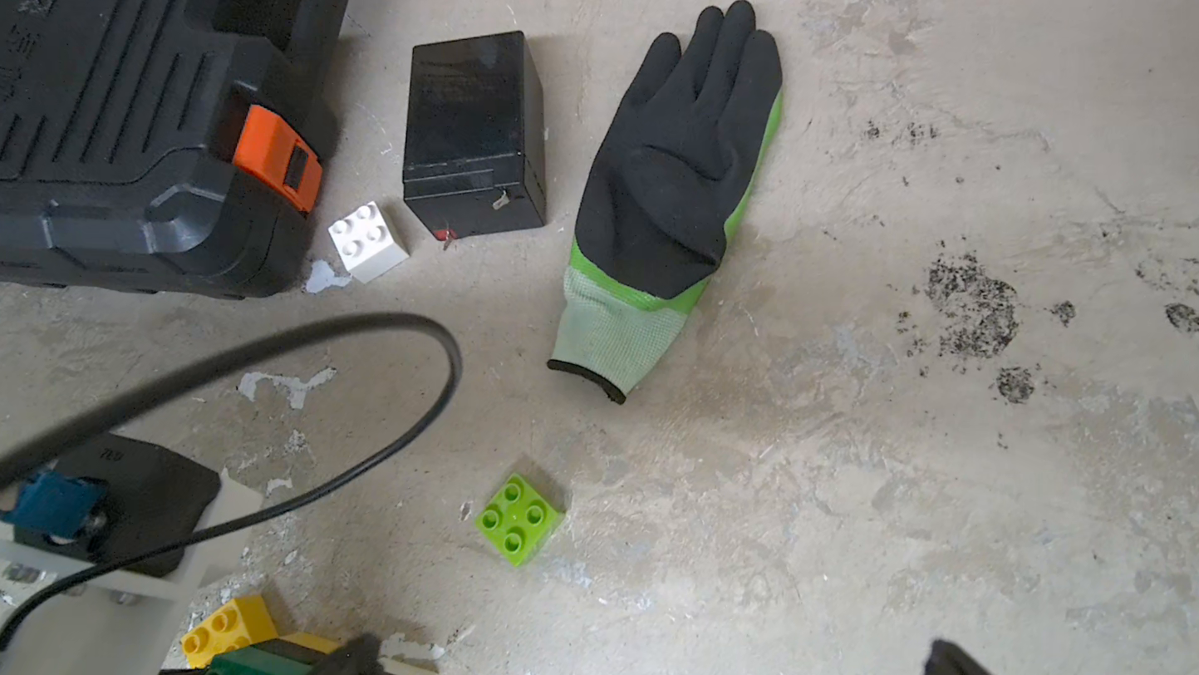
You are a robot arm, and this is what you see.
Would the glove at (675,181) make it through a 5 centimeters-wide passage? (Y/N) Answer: N
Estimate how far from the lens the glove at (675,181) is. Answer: It's about 0.319 meters away.
